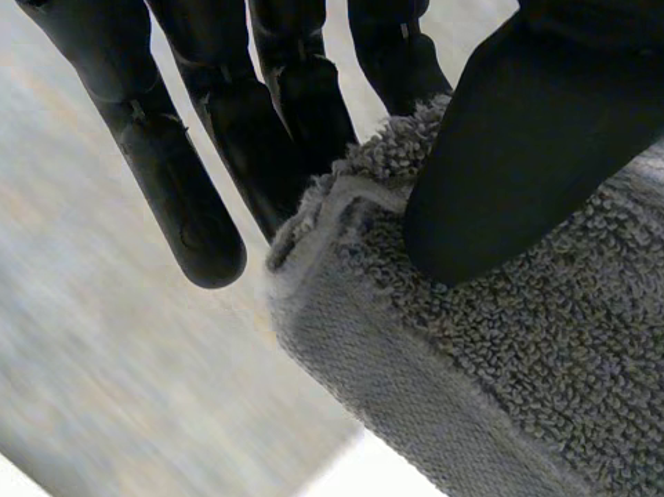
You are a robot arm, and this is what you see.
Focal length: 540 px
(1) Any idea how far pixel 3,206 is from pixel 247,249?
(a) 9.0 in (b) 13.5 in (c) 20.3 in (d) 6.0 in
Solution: a
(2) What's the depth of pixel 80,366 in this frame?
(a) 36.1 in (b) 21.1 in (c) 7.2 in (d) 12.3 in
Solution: b
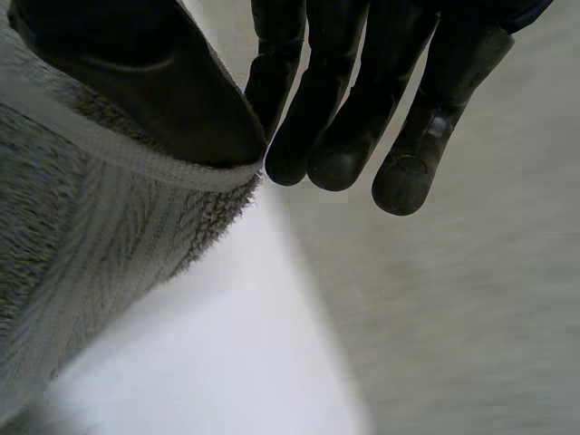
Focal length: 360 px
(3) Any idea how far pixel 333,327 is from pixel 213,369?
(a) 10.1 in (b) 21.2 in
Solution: a
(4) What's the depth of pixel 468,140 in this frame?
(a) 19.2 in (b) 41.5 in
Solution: a
